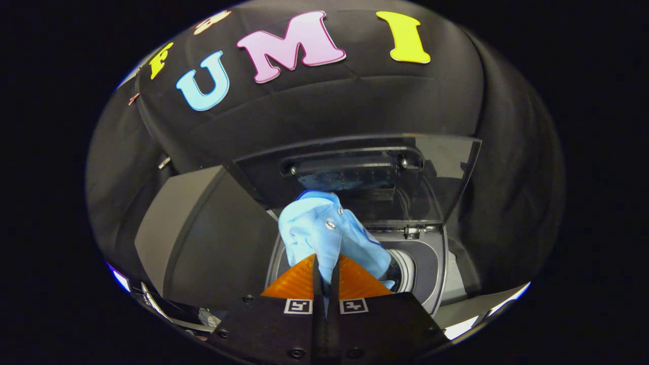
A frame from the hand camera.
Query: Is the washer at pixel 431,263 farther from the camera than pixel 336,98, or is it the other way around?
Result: pixel 336,98
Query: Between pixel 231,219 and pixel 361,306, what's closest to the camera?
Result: pixel 361,306
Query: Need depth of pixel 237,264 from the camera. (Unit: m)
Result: 0.241 m
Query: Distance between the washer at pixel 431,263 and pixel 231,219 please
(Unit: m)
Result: 0.405 m
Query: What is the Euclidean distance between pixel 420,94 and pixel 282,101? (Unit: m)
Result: 0.573 m
